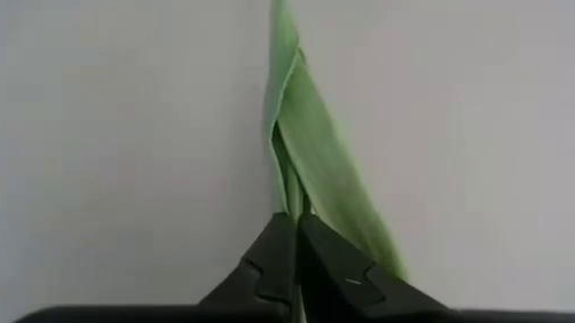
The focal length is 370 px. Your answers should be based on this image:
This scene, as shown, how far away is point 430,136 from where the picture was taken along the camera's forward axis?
0.550 feet

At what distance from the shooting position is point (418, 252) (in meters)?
0.157

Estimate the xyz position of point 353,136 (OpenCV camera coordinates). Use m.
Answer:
(0.028, -0.011, 0.163)

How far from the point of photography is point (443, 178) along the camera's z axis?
0.165 metres

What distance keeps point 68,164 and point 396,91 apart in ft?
0.472

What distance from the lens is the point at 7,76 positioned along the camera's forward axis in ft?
0.482

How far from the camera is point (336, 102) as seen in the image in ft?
0.539

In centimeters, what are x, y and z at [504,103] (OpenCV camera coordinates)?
(10.0, -2.7, 17.6)

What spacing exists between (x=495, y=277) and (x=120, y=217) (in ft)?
0.513

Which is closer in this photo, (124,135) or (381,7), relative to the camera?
(124,135)

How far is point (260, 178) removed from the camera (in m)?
0.153

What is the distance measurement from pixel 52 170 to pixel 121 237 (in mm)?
40

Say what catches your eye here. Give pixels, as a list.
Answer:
- long leaf (291, 203)

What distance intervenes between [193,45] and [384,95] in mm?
88

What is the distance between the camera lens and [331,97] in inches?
6.47

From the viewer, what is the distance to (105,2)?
6.23 inches

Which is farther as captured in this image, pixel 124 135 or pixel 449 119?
pixel 449 119

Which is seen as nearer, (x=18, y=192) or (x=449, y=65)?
(x=18, y=192)
